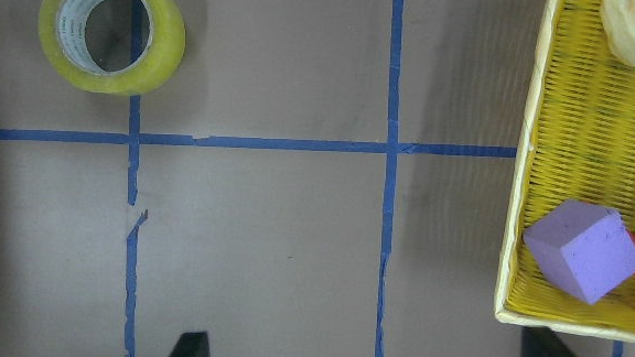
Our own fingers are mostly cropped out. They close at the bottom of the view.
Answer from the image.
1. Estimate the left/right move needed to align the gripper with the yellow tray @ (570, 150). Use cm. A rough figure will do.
22 centimetres to the right
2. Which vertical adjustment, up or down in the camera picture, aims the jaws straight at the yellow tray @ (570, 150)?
up
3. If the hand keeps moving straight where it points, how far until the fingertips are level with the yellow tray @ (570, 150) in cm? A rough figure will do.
33 centimetres
